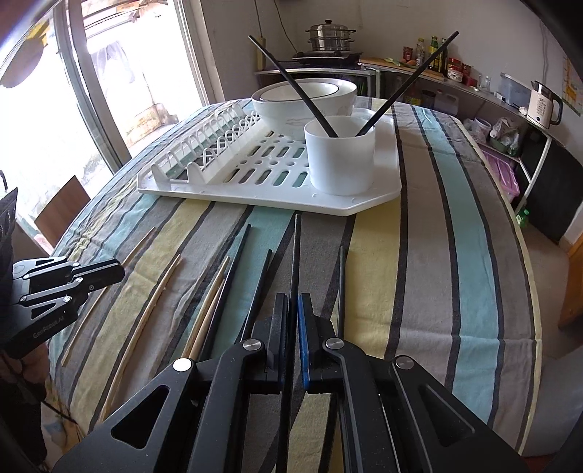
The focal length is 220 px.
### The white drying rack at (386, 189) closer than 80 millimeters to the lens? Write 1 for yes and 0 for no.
0

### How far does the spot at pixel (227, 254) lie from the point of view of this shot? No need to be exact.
20 centimeters

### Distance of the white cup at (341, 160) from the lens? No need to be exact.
18 centimeters

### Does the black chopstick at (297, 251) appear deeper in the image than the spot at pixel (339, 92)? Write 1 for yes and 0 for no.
0

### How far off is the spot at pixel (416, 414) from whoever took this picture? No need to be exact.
4 centimeters

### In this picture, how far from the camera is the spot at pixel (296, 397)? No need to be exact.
12 centimeters

